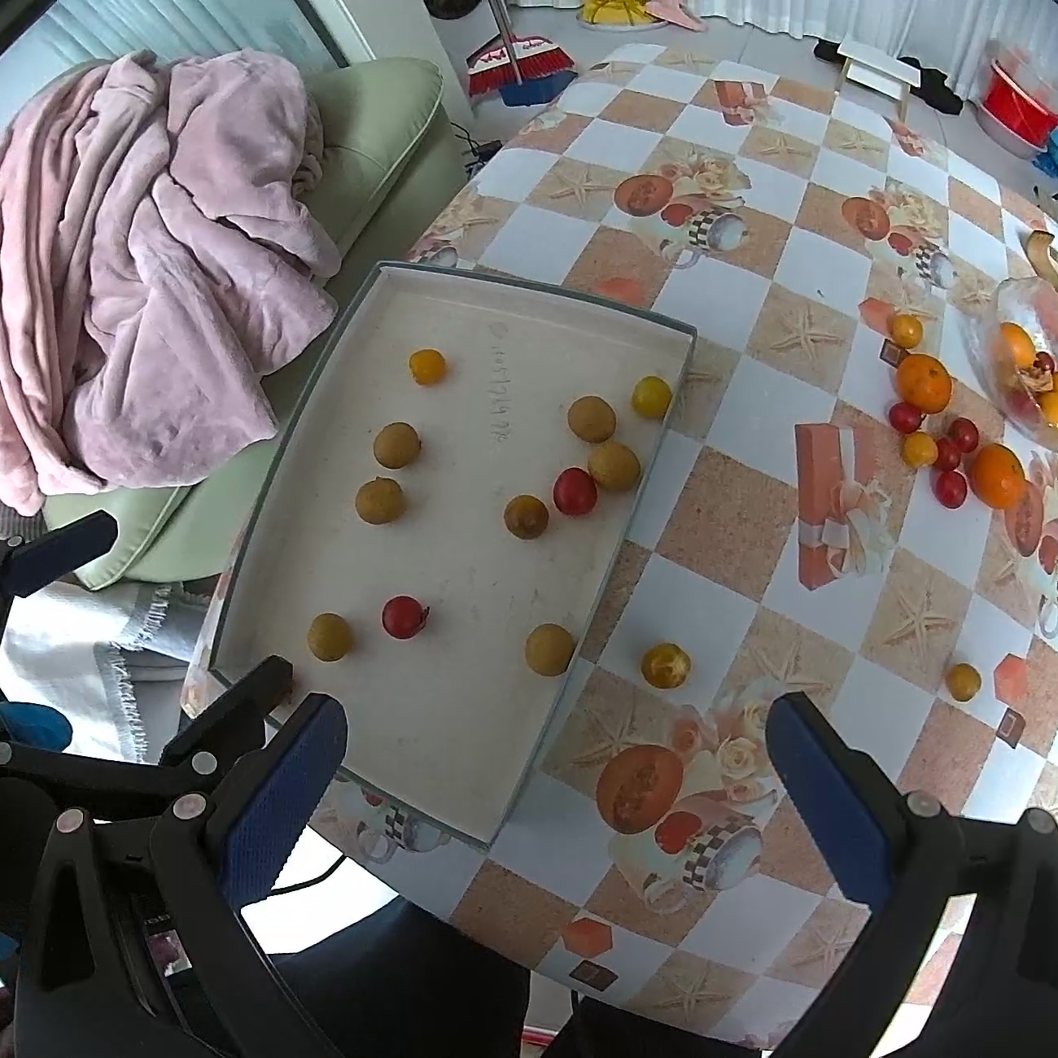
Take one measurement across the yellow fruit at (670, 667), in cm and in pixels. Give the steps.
True size ≈ 2.5 cm
Edges: (642, 656), (688, 675)
Size in the image = sqrt((688 - 642)^2 + (675 - 656)^2) = 50 px
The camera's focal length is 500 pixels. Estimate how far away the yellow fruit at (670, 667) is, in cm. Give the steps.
Distance from the camera = focal length * true size / size in the image = 500 * 2.5 / 50 = 25.0 cm
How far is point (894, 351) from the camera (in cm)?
24.7
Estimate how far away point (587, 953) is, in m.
0.229
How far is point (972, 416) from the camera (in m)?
0.231
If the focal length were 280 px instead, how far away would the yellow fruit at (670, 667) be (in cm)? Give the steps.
Distance from the camera = focal length * true size / size in the image = 280 * 2.5 / 50 = 14.0 cm
